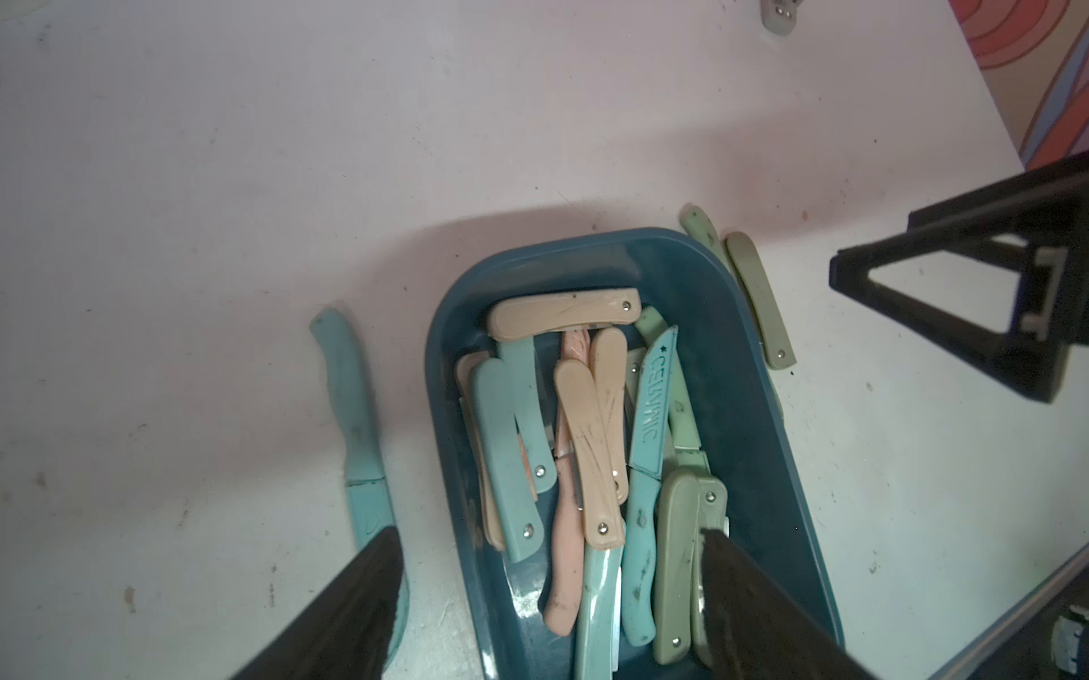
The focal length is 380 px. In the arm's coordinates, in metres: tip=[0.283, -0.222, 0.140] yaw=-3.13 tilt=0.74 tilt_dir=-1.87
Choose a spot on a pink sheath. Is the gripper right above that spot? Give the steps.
Pink sheath: at (569, 544)
Spot straight below the gripper: (489, 487)
Offset right in the picture ≈ 0.046 m
Offset up in the picture ≈ -0.030 m
Picture right, in the arm's axes = (cos(yaw), sin(yaw)) = (cos(-3.13), sin(-3.13)) = (-1.000, -0.012)
Picture up, in the arm's axes = (-sin(yaw), cos(yaw)) = (0.012, -1.000)
Move = offset right · picture right + offset up · picture up = 0.046 · (-1.000, -0.012) + (-0.030) · (0.012, -1.000) = (-0.046, 0.029) m
Target = tip + move = (0.283, -0.222) + (-0.046, 0.029) = (0.237, -0.193) m
Length of the move = √((-0.046)² + 0.029²) = 0.054 m
Lined up (within 0.02 m)? 0.054 ≥ 0.02, so no
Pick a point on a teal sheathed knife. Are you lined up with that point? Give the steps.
Teal sheathed knife: at (652, 402)
Spot straight below the gripper: (489, 487)
Offset right in the picture ≈ 0.096 m
Offset up in the picture ≈ 0.043 m
Picture right, in the arm's axes = (cos(yaw), sin(yaw)) = (cos(-3.13), sin(-3.13)) = (-1.000, -0.012)
Picture up, in the arm's axes = (-sin(yaw), cos(yaw)) = (0.012, -1.000)
Move = offset right · picture right + offset up · picture up = 0.096 · (-1.000, -0.012) + 0.043 · (0.012, -1.000) = (-0.095, -0.044) m
Target = tip + move = (0.283, -0.222) + (-0.095, -0.044) = (0.188, -0.266) m
Length of the move = √((-0.095)² + (-0.044)²) = 0.105 m
Lined up (within 0.02 m)? 0.105 ≥ 0.02, so no
